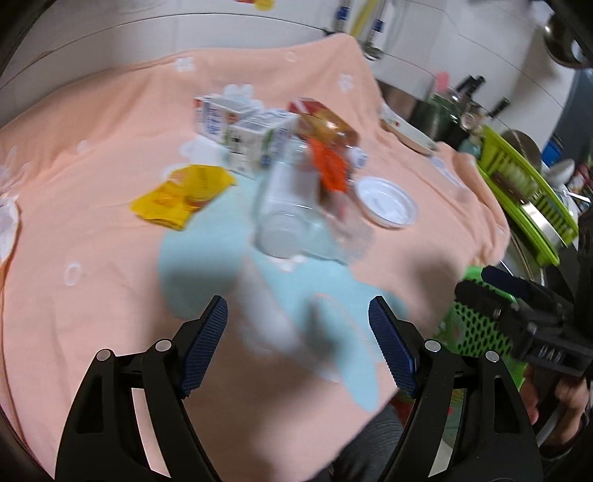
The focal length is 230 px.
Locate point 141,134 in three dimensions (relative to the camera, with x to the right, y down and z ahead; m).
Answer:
(-0.262, -0.176, 0.285)

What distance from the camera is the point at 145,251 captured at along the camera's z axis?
7.12 inches

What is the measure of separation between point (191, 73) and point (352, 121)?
0.354m

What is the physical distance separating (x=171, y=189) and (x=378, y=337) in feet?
0.724

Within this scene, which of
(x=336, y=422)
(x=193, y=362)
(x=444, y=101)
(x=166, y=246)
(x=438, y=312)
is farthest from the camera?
(x=444, y=101)

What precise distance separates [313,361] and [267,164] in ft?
0.766

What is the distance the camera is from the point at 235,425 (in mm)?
114

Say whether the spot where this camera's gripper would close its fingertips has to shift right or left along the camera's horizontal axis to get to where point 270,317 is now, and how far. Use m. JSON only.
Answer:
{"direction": "left", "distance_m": 0.023}

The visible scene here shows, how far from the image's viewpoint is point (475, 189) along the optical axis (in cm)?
44.7

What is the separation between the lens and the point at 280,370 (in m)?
0.149

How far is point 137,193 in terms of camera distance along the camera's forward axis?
0.223m

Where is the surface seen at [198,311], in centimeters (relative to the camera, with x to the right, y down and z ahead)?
(-7.9, 5.6, 16.3)

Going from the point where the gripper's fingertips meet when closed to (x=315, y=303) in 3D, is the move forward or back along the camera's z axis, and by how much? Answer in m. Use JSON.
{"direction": "forward", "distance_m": 0.062}

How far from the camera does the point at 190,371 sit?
0.067 m

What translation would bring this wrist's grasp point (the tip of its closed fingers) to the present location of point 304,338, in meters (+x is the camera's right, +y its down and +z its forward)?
(0.005, 0.043, 0.039)

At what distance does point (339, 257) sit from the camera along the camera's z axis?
0.229m

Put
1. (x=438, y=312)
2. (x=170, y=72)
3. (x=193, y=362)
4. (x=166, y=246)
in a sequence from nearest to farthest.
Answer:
(x=193, y=362)
(x=166, y=246)
(x=438, y=312)
(x=170, y=72)

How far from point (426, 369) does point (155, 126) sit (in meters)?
0.440

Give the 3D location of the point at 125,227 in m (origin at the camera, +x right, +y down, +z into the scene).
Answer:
(-0.182, -0.014, 0.190)

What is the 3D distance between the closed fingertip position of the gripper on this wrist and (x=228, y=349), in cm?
7.2

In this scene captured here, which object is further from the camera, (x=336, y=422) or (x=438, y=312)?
(x=438, y=312)

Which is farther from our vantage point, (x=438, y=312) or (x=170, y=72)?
(x=170, y=72)

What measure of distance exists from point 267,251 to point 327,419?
0.153 m

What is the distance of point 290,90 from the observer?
0.417 metres

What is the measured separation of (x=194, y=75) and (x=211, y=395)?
0.446 metres

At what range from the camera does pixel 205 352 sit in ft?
0.269

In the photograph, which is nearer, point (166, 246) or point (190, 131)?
point (166, 246)
